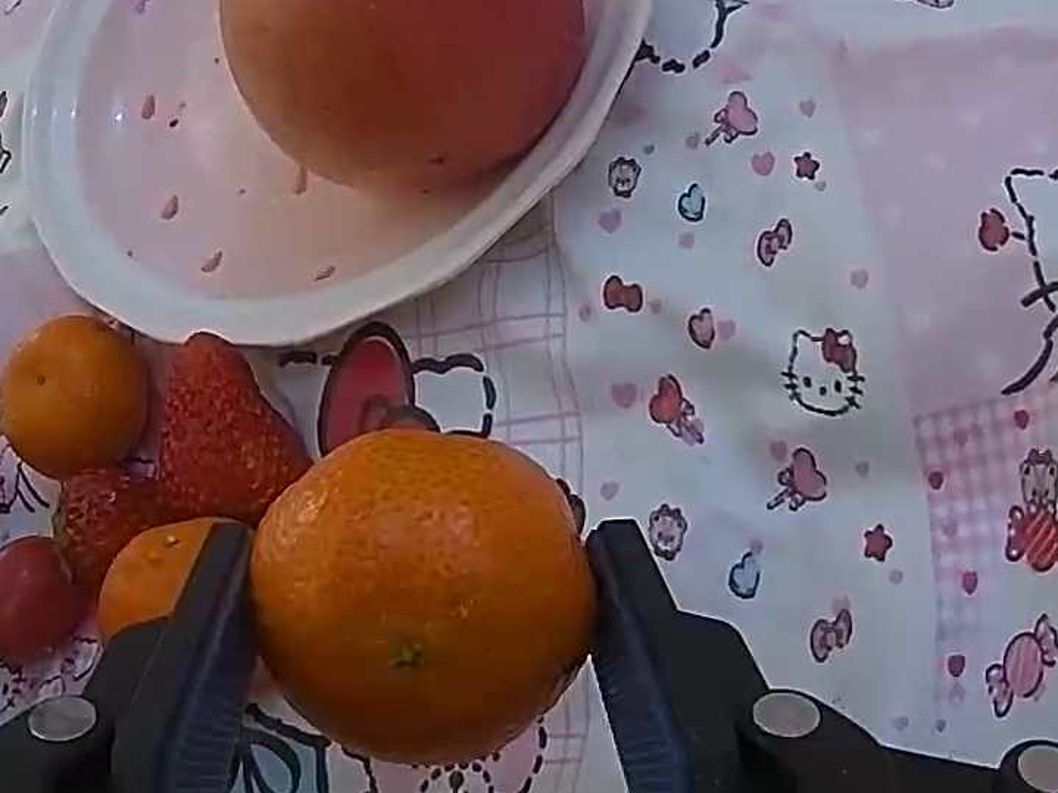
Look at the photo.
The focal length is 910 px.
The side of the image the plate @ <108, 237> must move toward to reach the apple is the right.
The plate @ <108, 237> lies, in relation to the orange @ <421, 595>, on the left side of it in the image.
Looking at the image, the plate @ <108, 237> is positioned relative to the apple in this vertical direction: down.
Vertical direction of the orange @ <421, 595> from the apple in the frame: down
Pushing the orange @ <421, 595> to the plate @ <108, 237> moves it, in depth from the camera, farther
